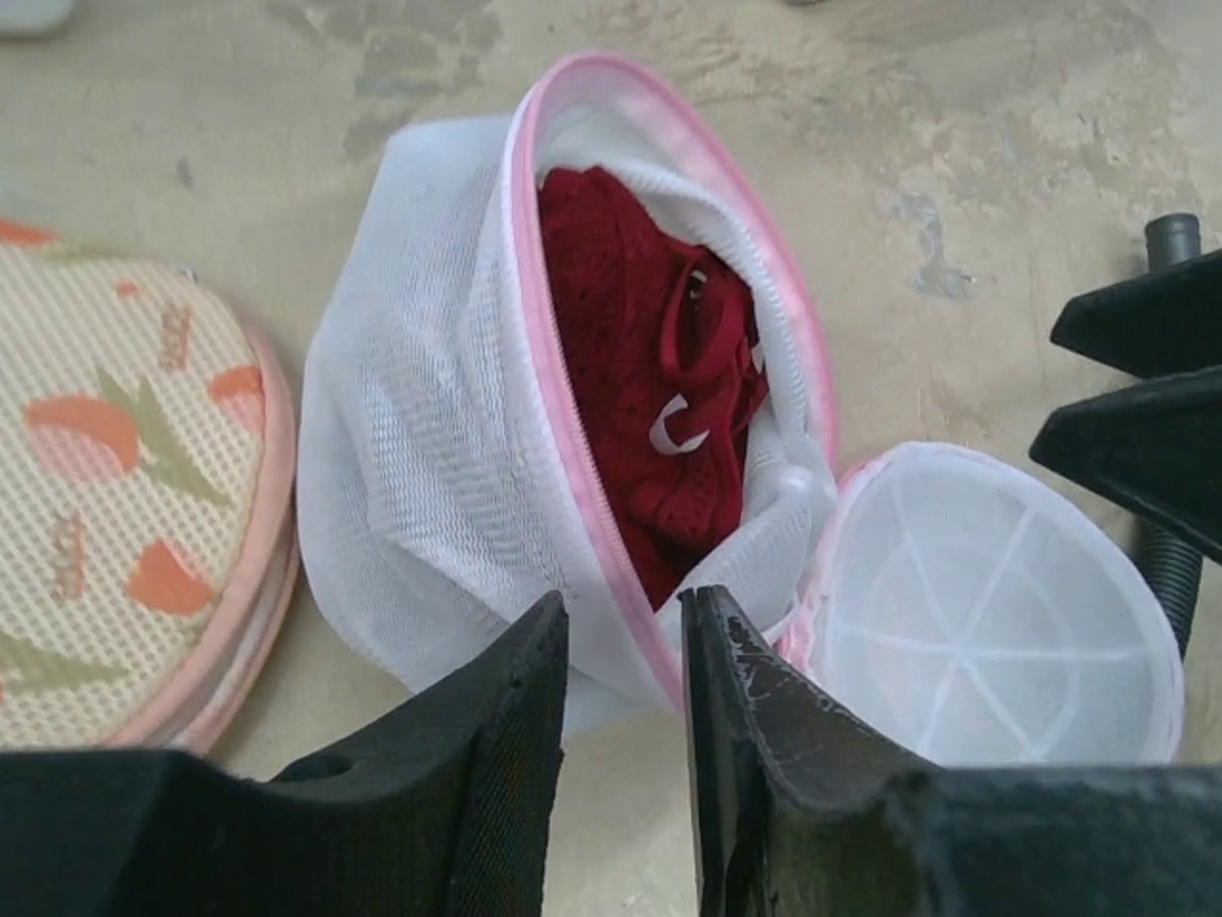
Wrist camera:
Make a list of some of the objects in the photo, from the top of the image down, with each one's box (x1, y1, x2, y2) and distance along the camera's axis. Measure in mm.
- dark red cloth: [538, 168, 768, 608], 223 mm
- white plastic object: [785, 443, 1184, 766], 322 mm

